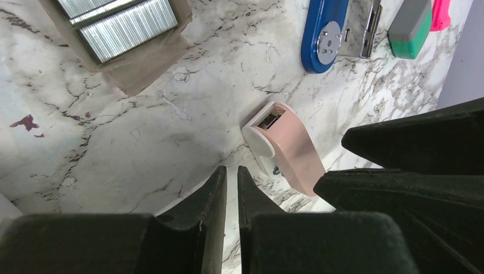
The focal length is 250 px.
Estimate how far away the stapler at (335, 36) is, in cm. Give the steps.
Actual span ≈ 4.3 cm
Edges: (303, 36), (374, 36)
Apparent span = 374 - 303 = 71 px
Depth = focal length · actual span / apparent span = 250 · 4.3 / 71 = 15.1 cm
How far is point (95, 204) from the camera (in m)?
0.11
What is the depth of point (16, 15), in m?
0.08
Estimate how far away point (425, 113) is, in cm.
12.6
